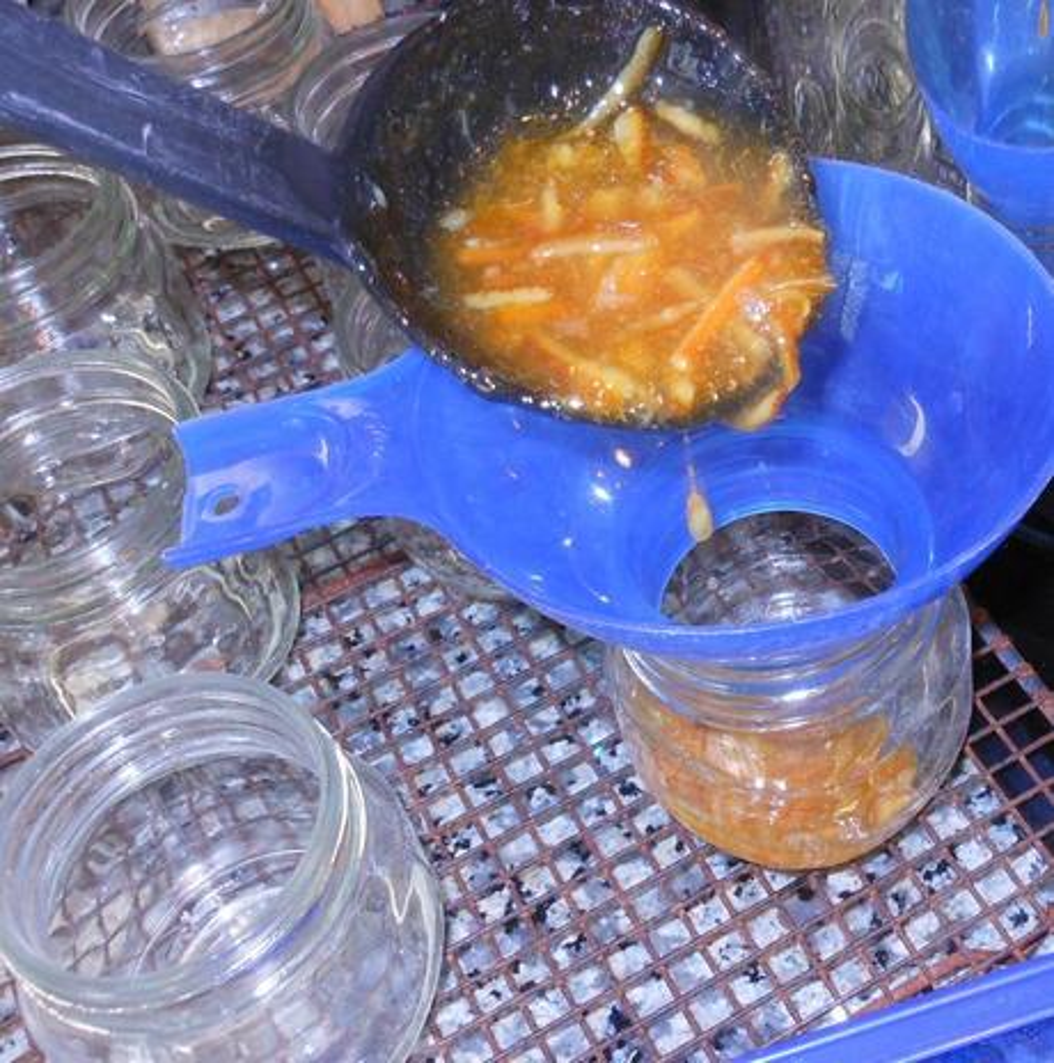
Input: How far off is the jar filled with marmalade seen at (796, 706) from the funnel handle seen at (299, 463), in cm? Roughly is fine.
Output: About 12 centimeters
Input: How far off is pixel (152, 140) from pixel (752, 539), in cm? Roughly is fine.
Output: About 18 centimeters
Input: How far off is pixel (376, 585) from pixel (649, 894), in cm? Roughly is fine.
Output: About 12 centimeters
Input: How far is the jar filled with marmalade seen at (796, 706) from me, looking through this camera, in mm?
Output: About 587 millimeters
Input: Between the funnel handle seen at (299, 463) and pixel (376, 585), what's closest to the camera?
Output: The funnel handle seen at (299, 463)
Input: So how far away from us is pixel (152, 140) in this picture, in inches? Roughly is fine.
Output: About 21 inches
